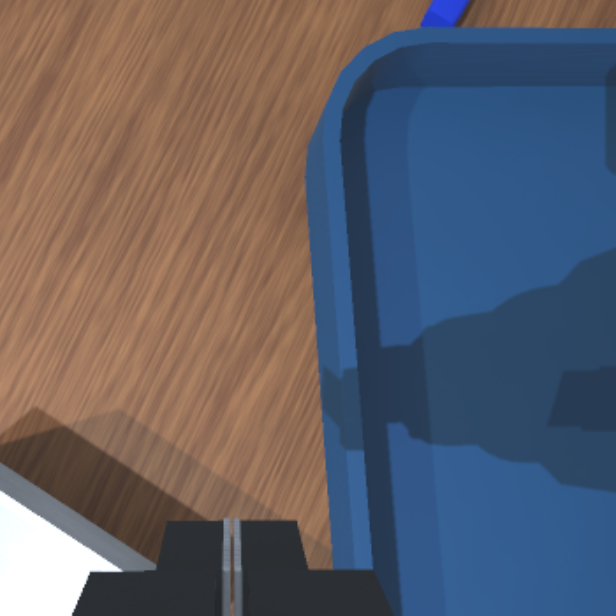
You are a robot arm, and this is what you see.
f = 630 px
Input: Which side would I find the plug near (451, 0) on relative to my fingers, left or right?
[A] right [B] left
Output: A
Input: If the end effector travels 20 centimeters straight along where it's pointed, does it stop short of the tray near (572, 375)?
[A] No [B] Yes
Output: A
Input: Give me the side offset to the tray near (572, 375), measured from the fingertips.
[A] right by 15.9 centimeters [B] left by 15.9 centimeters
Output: A
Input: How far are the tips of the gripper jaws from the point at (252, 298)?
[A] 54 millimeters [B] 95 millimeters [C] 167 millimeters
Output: C
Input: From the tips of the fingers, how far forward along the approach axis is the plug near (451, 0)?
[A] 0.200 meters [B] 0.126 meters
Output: A
